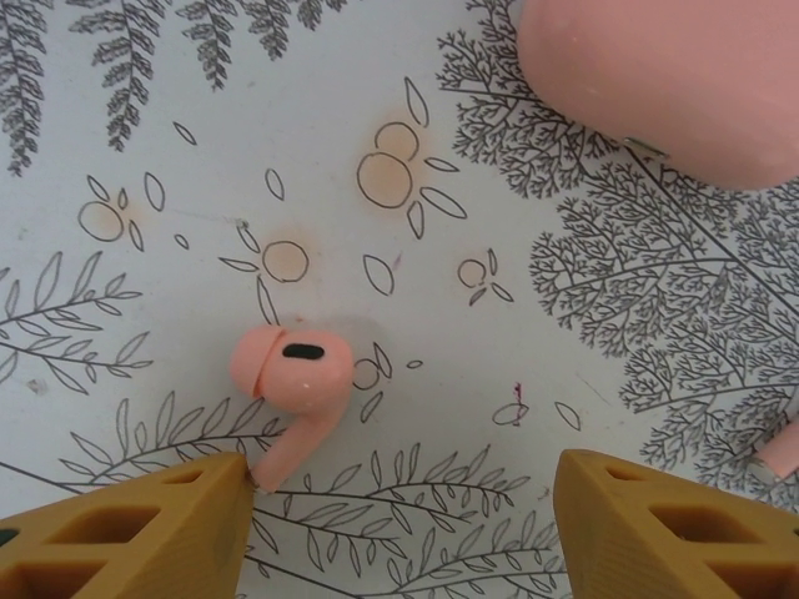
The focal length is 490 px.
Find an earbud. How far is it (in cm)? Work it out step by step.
Location: (301, 368)
Endpoints: (284, 328), (310, 455)
Span in pixels = sqrt((310 - 284)**2 + (455 - 328)**2) = 130 px
Real span ~ 2.5 cm
Distance from the camera = focal length * real span / span in pixels = 490 * 2.5 / 130 = 9.4 cm
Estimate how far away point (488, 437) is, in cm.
9.9
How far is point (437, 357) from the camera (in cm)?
9.7
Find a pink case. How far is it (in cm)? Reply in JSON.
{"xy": [687, 80], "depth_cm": 7.8}
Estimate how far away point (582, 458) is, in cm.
8.6
